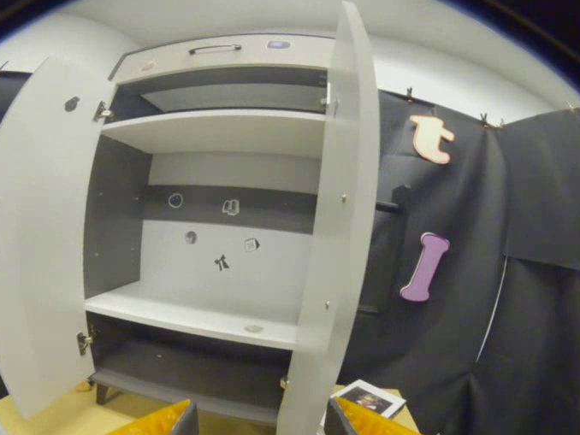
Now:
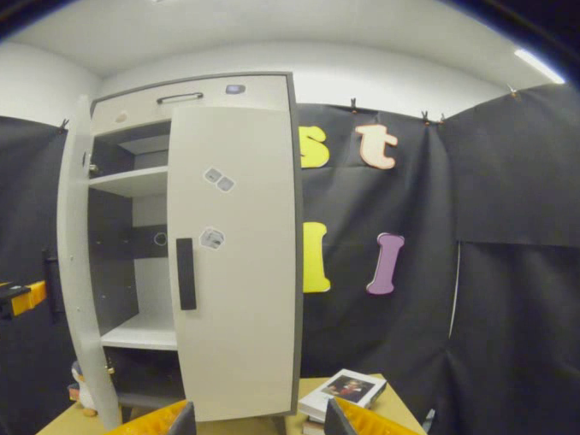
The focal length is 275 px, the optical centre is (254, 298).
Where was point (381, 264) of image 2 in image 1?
[420, 267]
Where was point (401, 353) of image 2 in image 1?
[423, 370]
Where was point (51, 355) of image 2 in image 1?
hidden
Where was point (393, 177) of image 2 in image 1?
[445, 174]
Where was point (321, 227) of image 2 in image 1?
hidden
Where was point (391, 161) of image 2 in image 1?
[446, 156]
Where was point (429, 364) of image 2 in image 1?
[449, 386]
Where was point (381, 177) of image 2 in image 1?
[433, 172]
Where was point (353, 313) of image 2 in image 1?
[381, 317]
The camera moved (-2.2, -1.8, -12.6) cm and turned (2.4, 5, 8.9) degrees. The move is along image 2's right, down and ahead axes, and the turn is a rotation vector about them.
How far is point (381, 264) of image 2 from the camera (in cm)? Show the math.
In image 1: (420, 267)
Lens distortion: too large to triangulate
Estimated depth: about 104.2 cm
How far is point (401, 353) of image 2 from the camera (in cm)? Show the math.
In image 1: (423, 370)
Lens distortion: too large to triangulate
Estimated depth: about 112.2 cm
